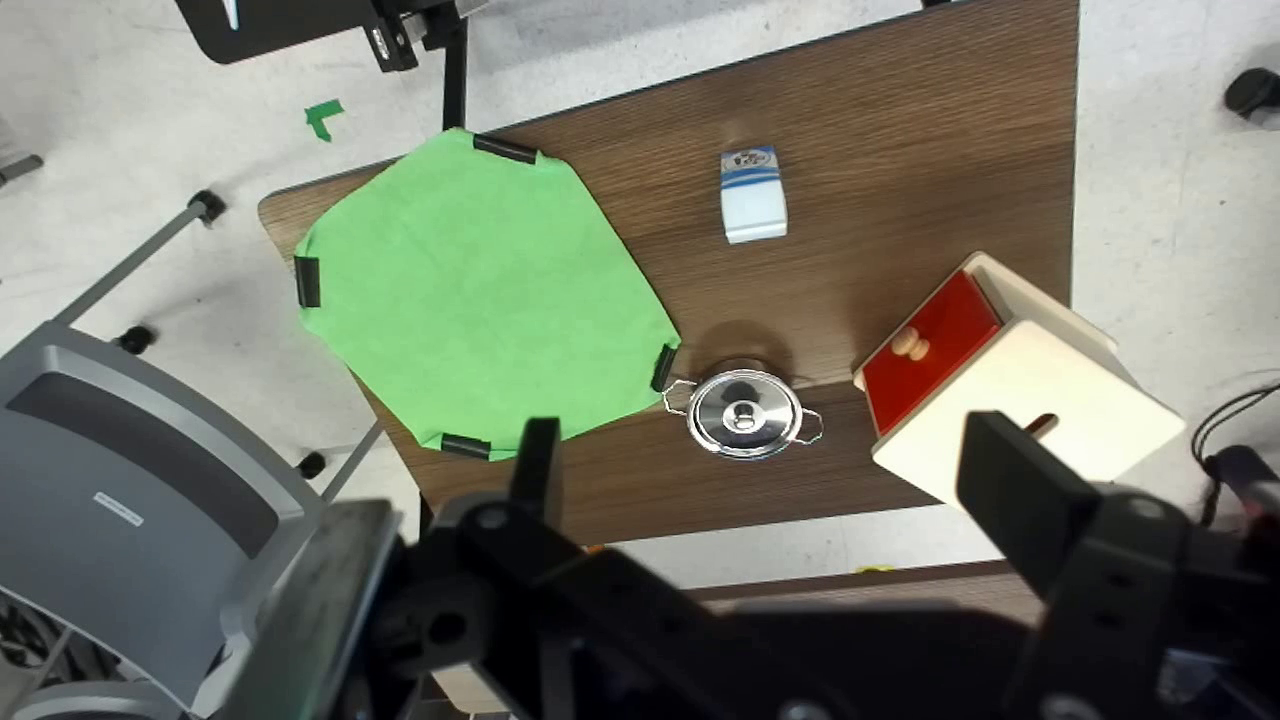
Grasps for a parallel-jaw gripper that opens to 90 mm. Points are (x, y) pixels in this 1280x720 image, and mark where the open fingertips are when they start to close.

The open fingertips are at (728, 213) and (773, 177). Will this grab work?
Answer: No

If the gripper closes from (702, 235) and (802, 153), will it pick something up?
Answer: Yes

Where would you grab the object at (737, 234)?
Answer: [[709, 206], [798, 189]]

